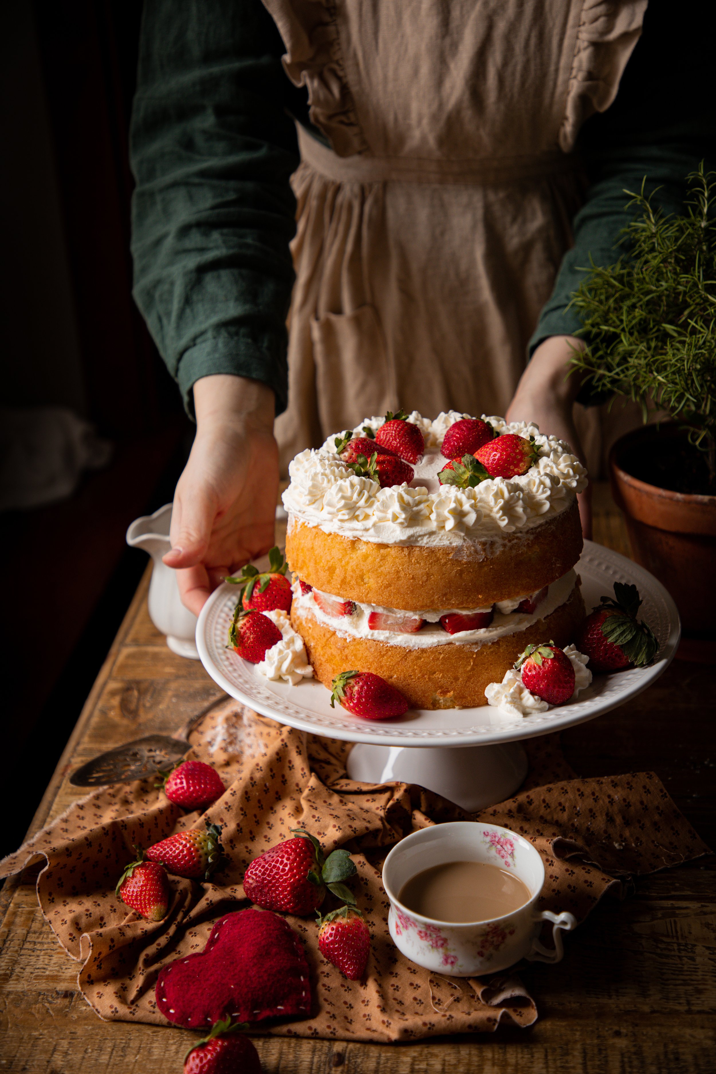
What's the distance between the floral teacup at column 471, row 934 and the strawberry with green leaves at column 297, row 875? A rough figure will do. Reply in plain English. The actual distance between the floral teacup at column 471, row 934 and the strawberry with green leaves at column 297, row 875 is close to 112 millimetres.
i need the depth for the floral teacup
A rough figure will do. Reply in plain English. The floral teacup lies at roughly 604 millimetres from the camera.
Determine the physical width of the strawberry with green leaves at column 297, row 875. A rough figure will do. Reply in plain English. For the strawberry with green leaves at column 297, row 875, the width is 47 millimetres.
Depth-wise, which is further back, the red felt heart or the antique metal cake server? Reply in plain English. Of the red felt heart and the antique metal cake server, the more distant from the viewpoint is the antique metal cake server.
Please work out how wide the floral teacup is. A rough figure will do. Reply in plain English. To grasp the floral teacup, the gripper must open about 83 millimetres.
